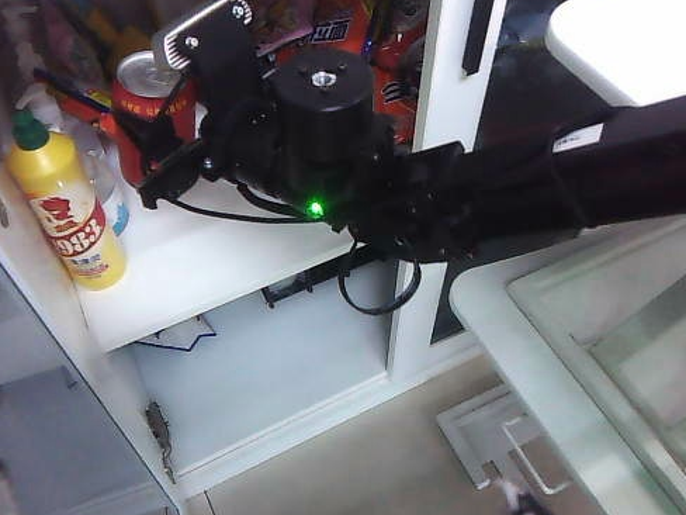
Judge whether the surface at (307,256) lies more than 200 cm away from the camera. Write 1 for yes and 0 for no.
0
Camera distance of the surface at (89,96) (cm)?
It's roughly 75.9 cm from the lens.
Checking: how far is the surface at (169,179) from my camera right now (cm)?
I'd say 44.8 cm.
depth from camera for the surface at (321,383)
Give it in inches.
That's 43.5 in.
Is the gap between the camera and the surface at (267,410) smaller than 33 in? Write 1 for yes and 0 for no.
0
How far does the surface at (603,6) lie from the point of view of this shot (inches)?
Roughly 21.3 in.
